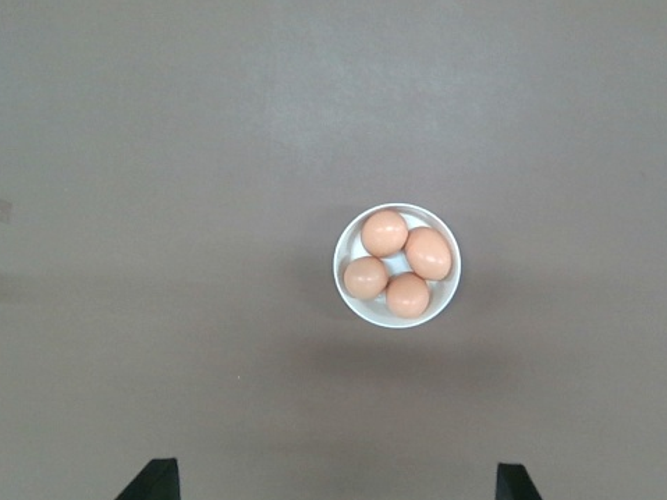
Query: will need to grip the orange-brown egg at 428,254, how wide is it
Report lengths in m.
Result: about 0.042 metres
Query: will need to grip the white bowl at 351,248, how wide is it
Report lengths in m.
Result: about 0.121 metres
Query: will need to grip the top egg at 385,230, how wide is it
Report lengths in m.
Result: about 0.043 metres
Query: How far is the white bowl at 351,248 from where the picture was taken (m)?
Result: about 0.530 metres
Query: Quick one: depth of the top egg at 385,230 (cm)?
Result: about 50.1 centimetres
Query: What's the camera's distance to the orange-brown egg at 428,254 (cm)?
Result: about 50.6 centimetres
